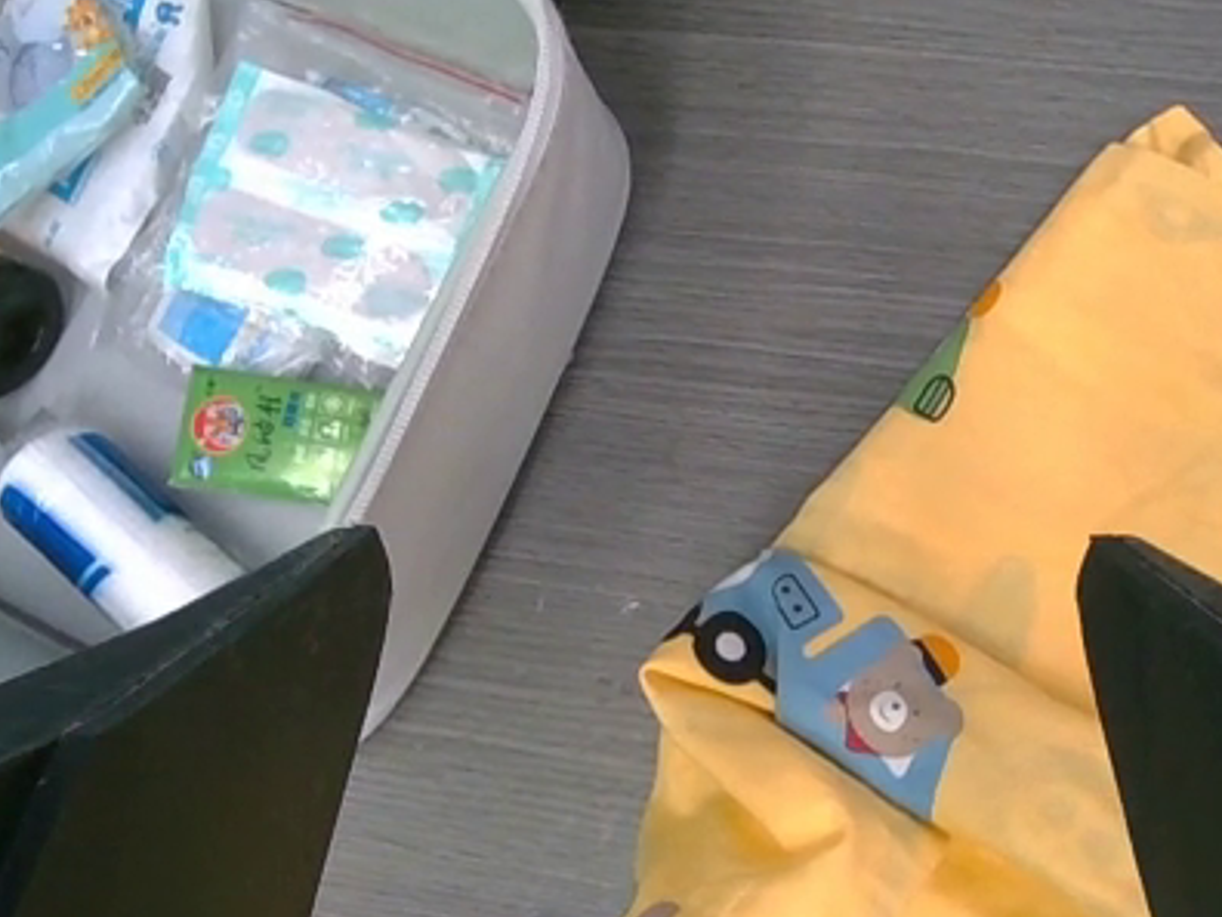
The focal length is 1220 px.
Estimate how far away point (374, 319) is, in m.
0.34
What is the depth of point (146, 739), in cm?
9.2
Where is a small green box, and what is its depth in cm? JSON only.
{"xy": [257, 433], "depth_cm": 32.8}
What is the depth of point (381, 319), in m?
0.34
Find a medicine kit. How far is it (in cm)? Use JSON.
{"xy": [202, 177], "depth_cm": 35.0}
